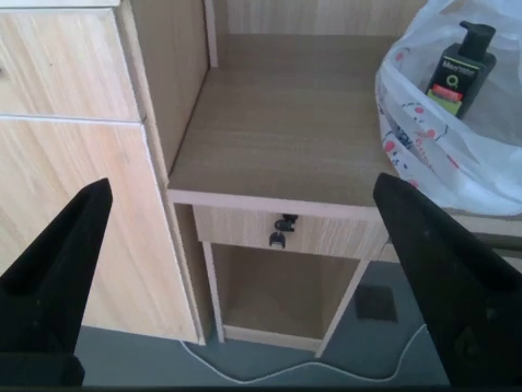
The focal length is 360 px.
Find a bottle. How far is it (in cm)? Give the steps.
Pixel: (466, 61)
Endpoints: (442, 53), (485, 78)
Size in pixels = sqrt((485 - 442)**2 + (78 - 53)**2) = 50 px
True size ~ 6.2 cm
Depth = focal length * true size / size in pixels = 360 * 6.2 / 50 = 44.6 cm
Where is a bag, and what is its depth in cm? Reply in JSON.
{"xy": [478, 162], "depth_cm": 36.7}
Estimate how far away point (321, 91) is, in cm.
59.3
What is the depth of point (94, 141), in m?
0.444
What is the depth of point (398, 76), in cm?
44.6
